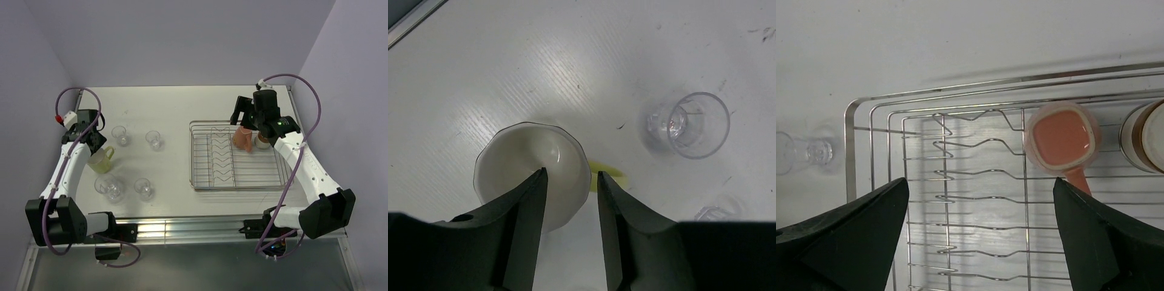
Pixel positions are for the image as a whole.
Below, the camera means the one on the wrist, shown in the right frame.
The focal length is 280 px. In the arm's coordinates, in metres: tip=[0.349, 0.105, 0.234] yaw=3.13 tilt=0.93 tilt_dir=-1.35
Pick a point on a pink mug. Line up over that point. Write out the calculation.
Pink mug: pixel (1061, 138)
Spot straight below the gripper: (1037, 167)
Error right in the picture ≈ 0.039 m
Error up in the picture ≈ 0.030 m
Picture right, in the arm's axes = (cos(yaw), sin(yaw)) = (cos(3.13), sin(3.13)) = (-1.000, 0.012)
Picture up, in the arm's axes = (-sin(yaw), cos(yaw)) = (-0.012, -1.000)
Move = error right * picture right + error up * picture up = 0.039 * (-1.000, 0.012) + 0.030 * (-0.012, -1.000) = (-0.039, -0.030) m
Goal = tip + move = (0.349, 0.105) + (-0.039, -0.030) = (0.310, 0.075) m
Length of the move = sqrt((-0.039)^2 + (-0.030)^2) = 0.049 m
Lined up to begin with (within 0.02 m)? 0.049 >= 0.02, so no
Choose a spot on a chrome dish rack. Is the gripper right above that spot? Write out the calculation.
Chrome dish rack: pixel (849, 160)
Spot straight below the gripper: (1037, 167)
Error right in the picture ≈ -0.196 m
Error up in the picture ≈ 0.011 m
Picture right, in the arm's axes = (cos(yaw), sin(yaw)) = (cos(3.13), sin(3.13)) = (-1.000, 0.012)
Picture up, in the arm's axes = (-sin(yaw), cos(yaw)) = (-0.012, -1.000)
Move = error right * picture right + error up * picture up = -0.196 * (-1.000, 0.012) + 0.011 * (-0.012, -1.000) = (0.196, -0.013) m
Goal = tip + move = (0.349, 0.105) + (0.196, -0.013) = (0.545, 0.092) m
Length of the move = sqrt(0.196^2 + (-0.013)^2) = 0.196 m
Lined up (within 0.02 m)? 0.196 >= 0.02, so no
